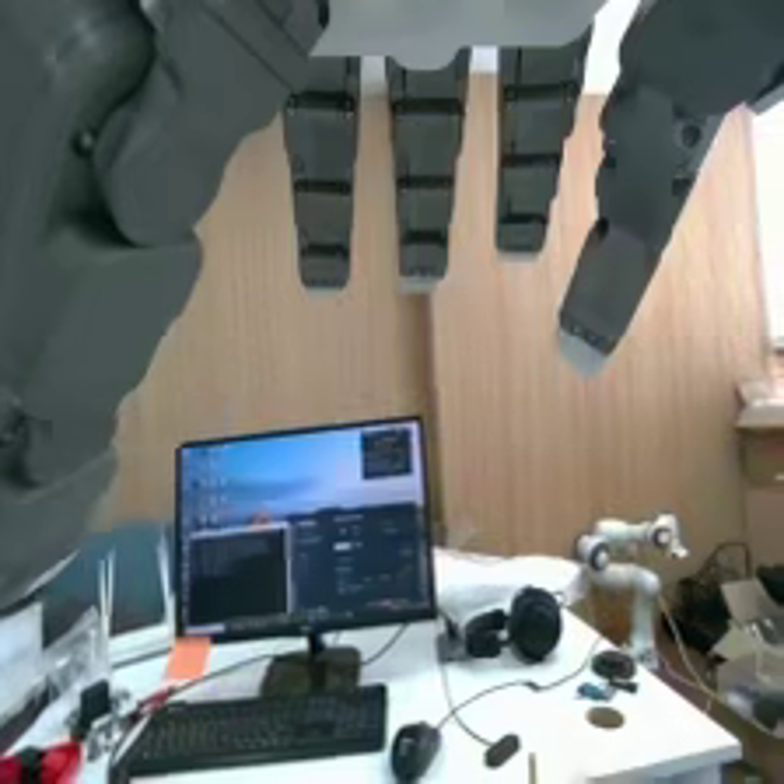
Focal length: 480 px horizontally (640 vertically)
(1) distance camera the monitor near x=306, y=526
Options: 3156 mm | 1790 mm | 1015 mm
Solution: 1015 mm
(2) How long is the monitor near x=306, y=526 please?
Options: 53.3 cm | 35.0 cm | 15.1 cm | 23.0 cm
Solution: 53.3 cm
